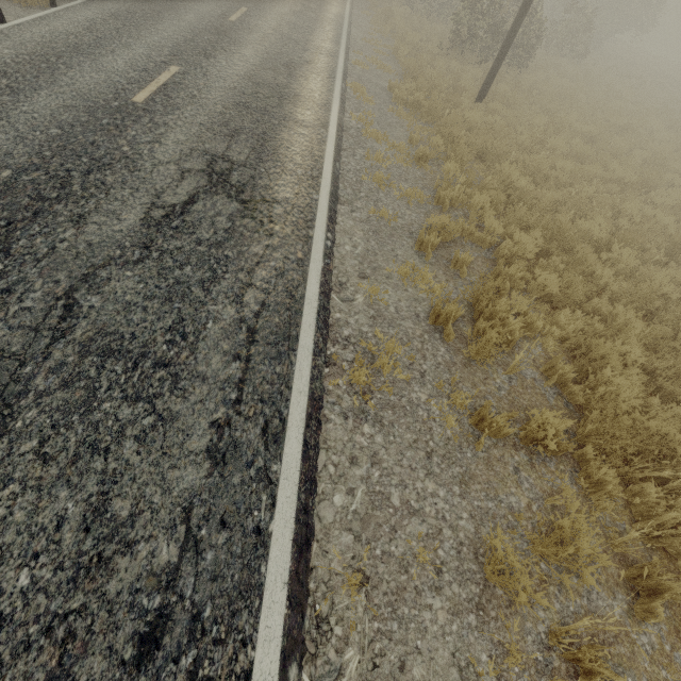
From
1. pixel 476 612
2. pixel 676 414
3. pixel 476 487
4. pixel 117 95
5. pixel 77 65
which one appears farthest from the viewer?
pixel 77 65

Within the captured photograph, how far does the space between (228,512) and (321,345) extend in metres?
1.97

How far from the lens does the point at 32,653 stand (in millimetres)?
1999

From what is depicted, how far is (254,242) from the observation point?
184 inches

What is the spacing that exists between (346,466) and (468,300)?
3.20 meters

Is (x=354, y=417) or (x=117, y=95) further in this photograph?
(x=117, y=95)

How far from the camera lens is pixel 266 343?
3.74 m

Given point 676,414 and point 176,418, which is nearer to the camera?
point 176,418

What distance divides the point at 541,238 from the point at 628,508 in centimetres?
466

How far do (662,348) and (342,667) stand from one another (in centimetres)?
622

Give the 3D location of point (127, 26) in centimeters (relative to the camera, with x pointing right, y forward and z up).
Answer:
(-541, 863, 797)

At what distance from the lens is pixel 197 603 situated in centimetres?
232

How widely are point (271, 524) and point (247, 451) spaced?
24.6 inches

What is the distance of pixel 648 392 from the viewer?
4.98m

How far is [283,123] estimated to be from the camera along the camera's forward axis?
7.16m

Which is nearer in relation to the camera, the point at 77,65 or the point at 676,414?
the point at 676,414

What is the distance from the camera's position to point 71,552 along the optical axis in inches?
90.8

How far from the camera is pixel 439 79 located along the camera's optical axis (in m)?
11.0

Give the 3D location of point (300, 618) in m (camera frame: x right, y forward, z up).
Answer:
(-0.29, 2.47, -2.02)

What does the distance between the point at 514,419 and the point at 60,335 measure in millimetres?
4886

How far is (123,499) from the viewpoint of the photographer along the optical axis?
2559 millimetres

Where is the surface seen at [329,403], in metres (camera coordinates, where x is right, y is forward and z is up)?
(-0.12, 3.62, -0.67)

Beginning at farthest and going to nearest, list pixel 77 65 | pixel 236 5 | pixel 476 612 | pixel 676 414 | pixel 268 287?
1. pixel 236 5
2. pixel 77 65
3. pixel 676 414
4. pixel 268 287
5. pixel 476 612
